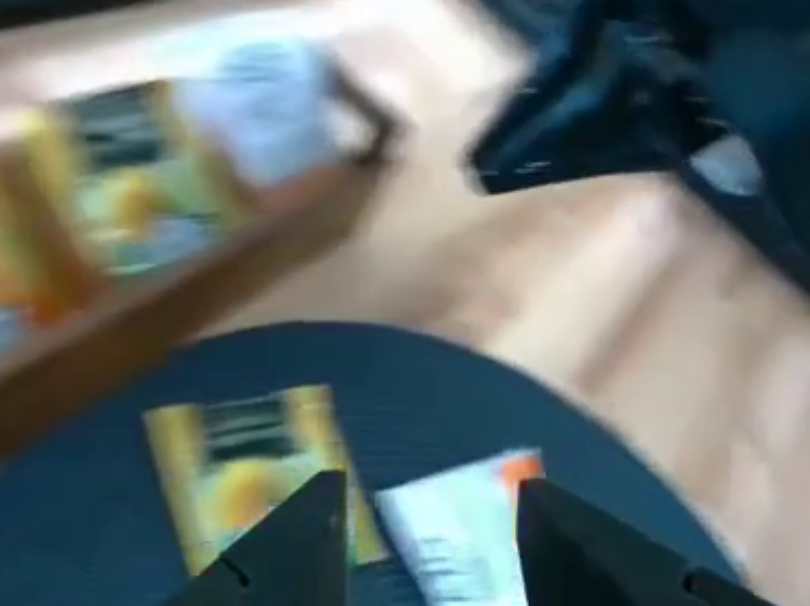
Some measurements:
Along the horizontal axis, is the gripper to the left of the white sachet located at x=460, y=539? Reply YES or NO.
YES
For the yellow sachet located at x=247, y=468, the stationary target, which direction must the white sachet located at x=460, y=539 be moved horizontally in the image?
Left
